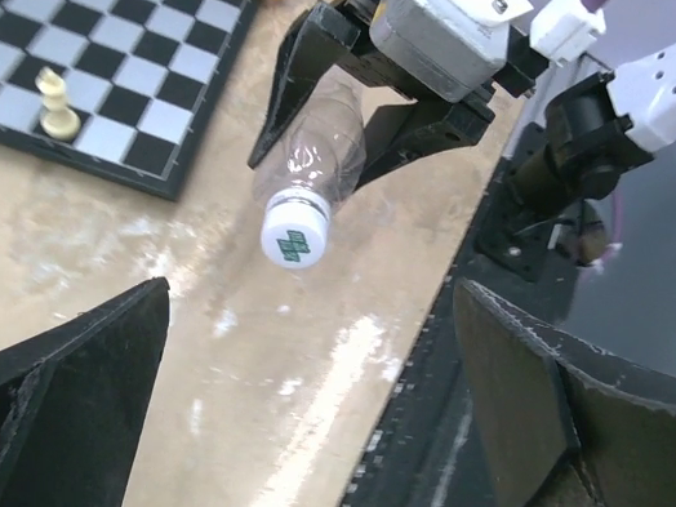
Input: Across the image, toward the labelled bottle, which way does the chessboard located at (136, 8) need to go? Left or right?
Output: right
Input: Determine if the white cap located at (296, 222) sits right or left of the chessboard located at (136, 8) in the picture.
Output: right
Input: Is a gripper opening of 40 mm wide enough to fit around the white cap located at (296, 222)? Return a boolean.
Output: true
Input: The chessboard located at (136, 8) is the goal; which way does the white cap located at (296, 222) move relative to the camera: farther or closer?
Output: farther
Input: Toward the white cap located at (296, 222), does the chessboard located at (136, 8) need to move up or down in the image?
Output: down
Input: Answer farther or closer: relative to the camera, which way must the chessboard located at (136, 8) move to reach the labelled bottle?
Output: closer
